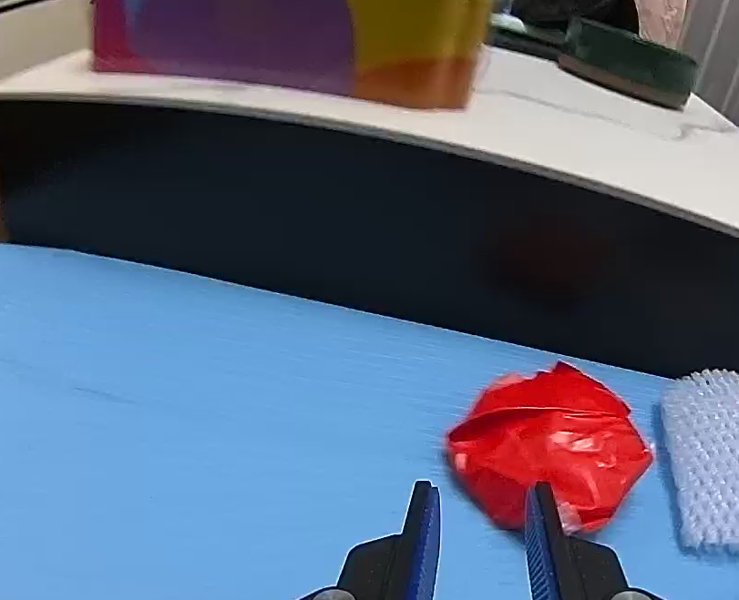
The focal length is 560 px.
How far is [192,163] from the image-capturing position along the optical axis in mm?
274

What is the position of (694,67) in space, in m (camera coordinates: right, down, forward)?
(0.314, -0.249, 0.467)

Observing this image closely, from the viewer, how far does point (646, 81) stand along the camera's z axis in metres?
0.46

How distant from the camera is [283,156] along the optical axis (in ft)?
0.85

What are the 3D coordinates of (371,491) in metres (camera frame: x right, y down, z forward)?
(-0.001, 0.071, 0.203)

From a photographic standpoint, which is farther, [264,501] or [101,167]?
[101,167]

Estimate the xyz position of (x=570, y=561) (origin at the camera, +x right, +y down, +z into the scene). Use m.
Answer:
(0.033, 0.044, 0.082)

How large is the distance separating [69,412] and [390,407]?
0.14 m

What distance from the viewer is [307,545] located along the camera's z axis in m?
0.18

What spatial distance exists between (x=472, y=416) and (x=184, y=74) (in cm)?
23.9

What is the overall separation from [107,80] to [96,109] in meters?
0.03

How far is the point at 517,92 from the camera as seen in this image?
0.36 m

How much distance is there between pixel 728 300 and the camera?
0.24m

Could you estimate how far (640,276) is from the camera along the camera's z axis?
24.6 centimetres

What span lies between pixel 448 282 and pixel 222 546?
0.16m

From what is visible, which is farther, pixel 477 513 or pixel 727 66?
pixel 727 66

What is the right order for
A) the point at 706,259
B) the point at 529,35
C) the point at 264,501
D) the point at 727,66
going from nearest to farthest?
the point at 264,501 < the point at 706,259 < the point at 529,35 < the point at 727,66

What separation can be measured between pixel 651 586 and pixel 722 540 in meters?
0.04

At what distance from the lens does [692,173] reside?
0.28 meters

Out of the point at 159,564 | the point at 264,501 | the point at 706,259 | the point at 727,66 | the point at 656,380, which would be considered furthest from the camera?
the point at 727,66

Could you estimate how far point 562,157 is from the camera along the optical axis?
0.25 m

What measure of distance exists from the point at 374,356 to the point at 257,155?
4.45 inches
